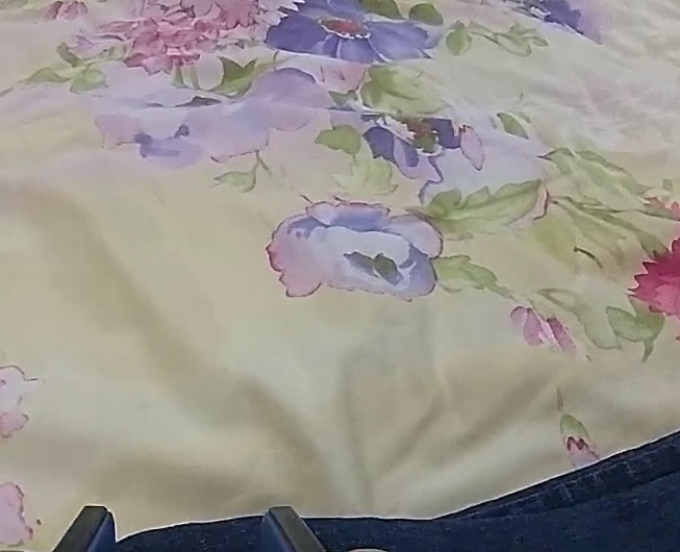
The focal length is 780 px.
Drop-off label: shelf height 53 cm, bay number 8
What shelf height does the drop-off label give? 53 cm
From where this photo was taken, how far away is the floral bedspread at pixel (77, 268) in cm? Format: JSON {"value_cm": 31}
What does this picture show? A pale yellow cloth printed with purple, pink and red flowers and green leaves is spread out, with dark blue fabric along the bottom edge and two gripper tips in front.
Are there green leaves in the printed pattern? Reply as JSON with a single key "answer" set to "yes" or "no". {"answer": "yes"}
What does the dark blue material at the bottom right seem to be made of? Denim
